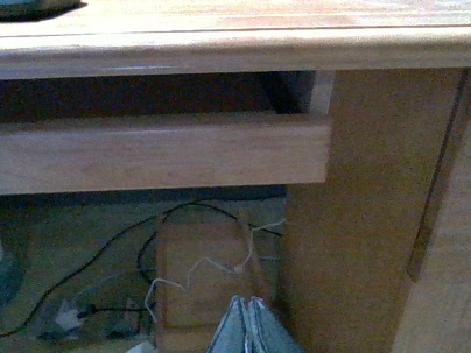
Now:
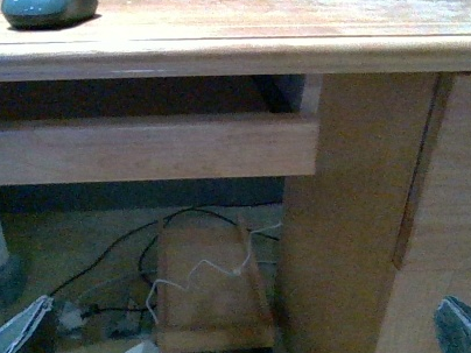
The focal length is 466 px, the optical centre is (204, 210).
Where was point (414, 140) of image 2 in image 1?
[434, 142]
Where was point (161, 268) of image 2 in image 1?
[160, 266]
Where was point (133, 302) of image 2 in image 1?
[131, 301]
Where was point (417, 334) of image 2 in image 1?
[432, 348]
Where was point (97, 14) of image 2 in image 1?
[82, 3]
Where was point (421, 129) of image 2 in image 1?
[443, 131]
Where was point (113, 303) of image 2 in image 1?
[111, 302]
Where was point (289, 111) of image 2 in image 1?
[297, 111]
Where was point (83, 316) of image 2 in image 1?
[80, 316]
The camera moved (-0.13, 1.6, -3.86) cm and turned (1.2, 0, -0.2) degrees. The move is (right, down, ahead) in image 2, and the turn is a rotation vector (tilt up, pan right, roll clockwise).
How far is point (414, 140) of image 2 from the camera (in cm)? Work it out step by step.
In image 1: (434, 142)
Lens distortion: small
Without the rotation = (434, 142) rotated by (-1.2, 0, 0.2) degrees = (434, 153)
Shift in x = 434 - 414 = 20 px
Pixels from centre = 434 - 204 = 230 px
Depth = (focal length × move right - pixels from centre × move ahead) / shift = (466 × (-0.13) - 230 × (-3.86)) / 20 = (-60.58 - (-887.8)) / 20 = 827.22 / 20 = 41.4 cm
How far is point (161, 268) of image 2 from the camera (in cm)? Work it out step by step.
In image 1: (160, 266)
Lens distortion: small
Without the rotation = (160, 266) rotated by (-1.2, 0, 0.2) degrees = (160, 276)
Shift in y = 276 - 268 = 8 px, too small to triangulate
Depth ≈ 131.8 cm
